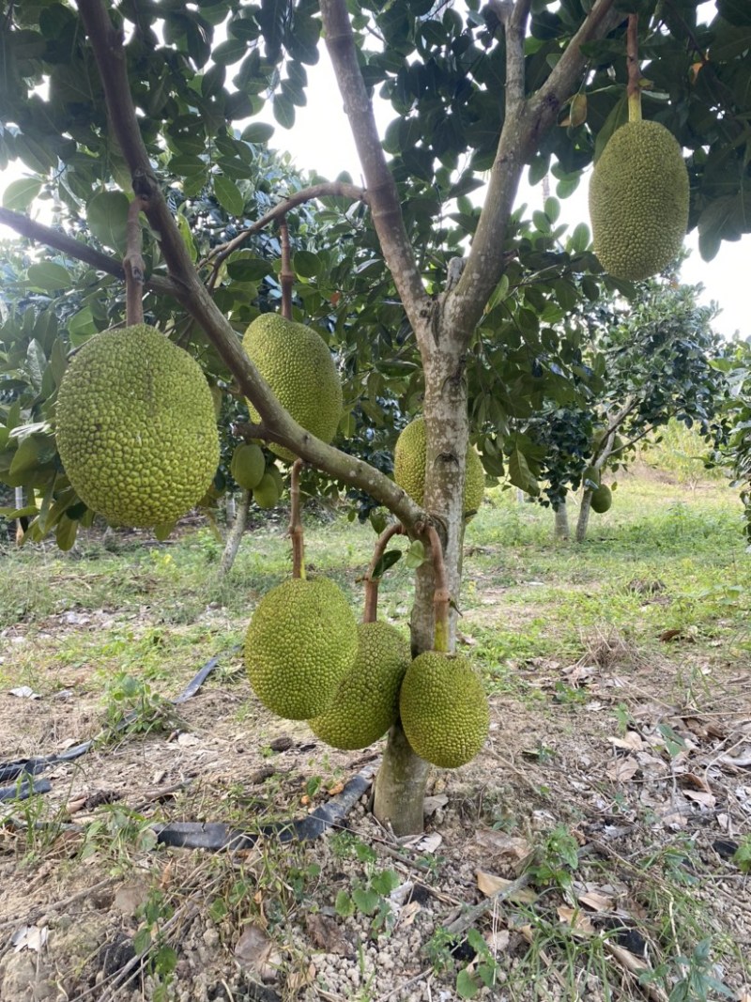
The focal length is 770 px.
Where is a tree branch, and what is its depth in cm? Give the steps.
Position in the image: (283, 211)
Edge pixels: (206, 255), (355, 185)
Size in the image = √((355 − 206)² + (255 − 185)²) = 165 px
Actual size ≈ 40.2 cm
Depth = focal length × actual size ÷ size in the image = 770 × 40.2 ÷ 165 = 187.6 cm
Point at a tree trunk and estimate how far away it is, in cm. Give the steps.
Position in the image: (450, 527)
Edge pixels: (398, 832), (450, 334)
Size in the image = √((450 − 398)² + (832 − 334)²) = 501 px
Actual size ≈ 129.2 cm
Depth = focal length × actual size ÷ size in the image = 770 × 129.2 ÷ 501 = 198.6 cm
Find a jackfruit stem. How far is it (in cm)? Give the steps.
Position in the image: (439, 594)
Edge pixels: (434, 526), (444, 654)
Size in the image = √((444 − 434)² + (654 − 526)²) = 128 px
Actual size ≈ 30.2 cm
Depth = focal length × actual size ÷ size in the image = 770 × 30.2 ÷ 128 = 181.7 cm
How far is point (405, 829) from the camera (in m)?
2.163
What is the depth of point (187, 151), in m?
1.907
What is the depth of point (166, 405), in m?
1.245
